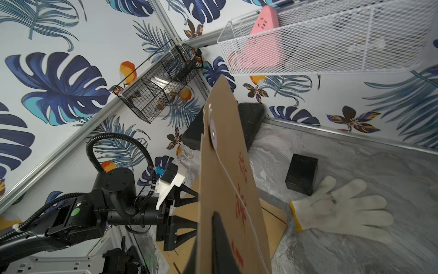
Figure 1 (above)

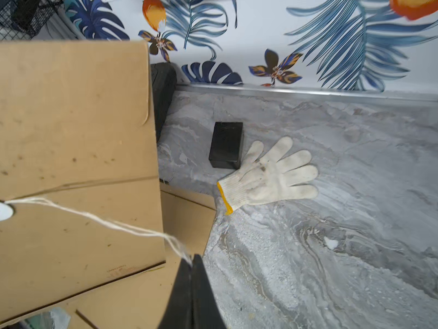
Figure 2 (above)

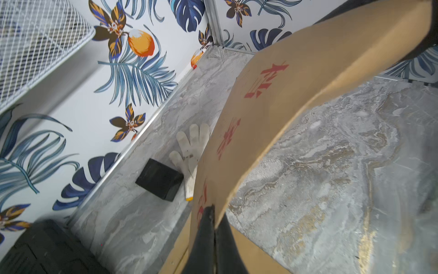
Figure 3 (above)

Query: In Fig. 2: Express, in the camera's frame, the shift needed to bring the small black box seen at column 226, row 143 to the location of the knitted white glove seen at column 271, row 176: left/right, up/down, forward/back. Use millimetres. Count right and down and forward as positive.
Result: (+98, +71, -24)
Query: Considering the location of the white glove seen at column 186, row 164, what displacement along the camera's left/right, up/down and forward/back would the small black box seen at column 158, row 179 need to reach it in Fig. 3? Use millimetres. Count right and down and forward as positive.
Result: (+62, -28, +43)
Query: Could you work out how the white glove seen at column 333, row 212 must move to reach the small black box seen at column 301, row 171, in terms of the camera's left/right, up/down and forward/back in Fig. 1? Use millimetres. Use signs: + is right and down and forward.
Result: (-49, -88, +61)
